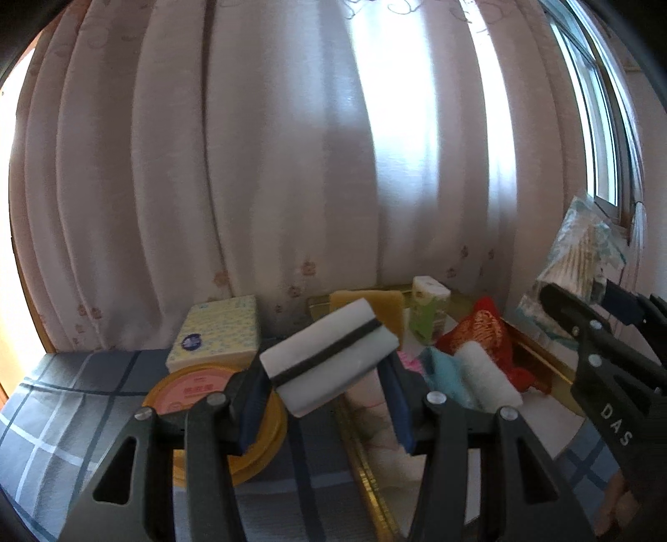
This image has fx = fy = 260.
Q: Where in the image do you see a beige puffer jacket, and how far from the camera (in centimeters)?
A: I can't spot any beige puffer jacket.
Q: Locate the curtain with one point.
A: (291, 166)
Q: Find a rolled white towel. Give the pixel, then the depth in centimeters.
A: (485, 377), 17.4 cm
